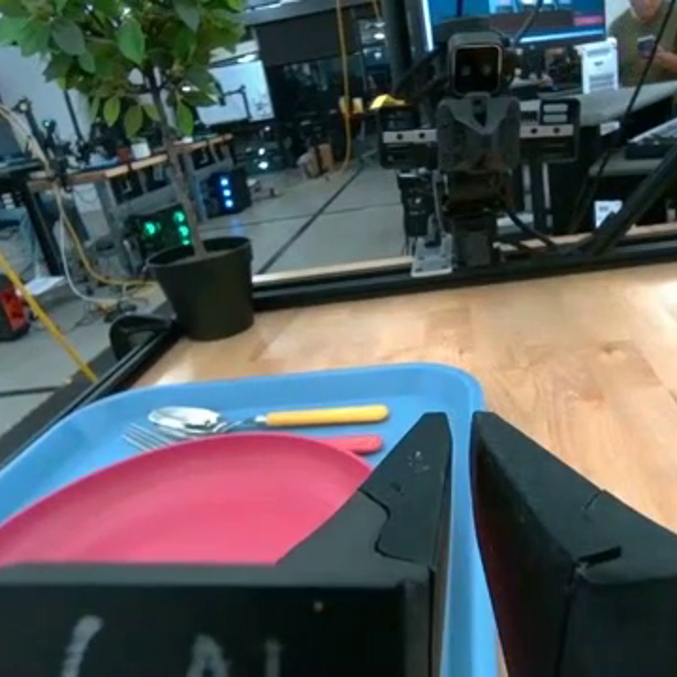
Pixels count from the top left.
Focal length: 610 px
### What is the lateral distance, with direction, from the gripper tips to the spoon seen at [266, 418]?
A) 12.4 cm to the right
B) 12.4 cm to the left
B

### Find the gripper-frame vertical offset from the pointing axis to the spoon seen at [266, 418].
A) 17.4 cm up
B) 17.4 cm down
B

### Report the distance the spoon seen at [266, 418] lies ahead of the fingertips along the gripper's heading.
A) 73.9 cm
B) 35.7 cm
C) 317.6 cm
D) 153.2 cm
B

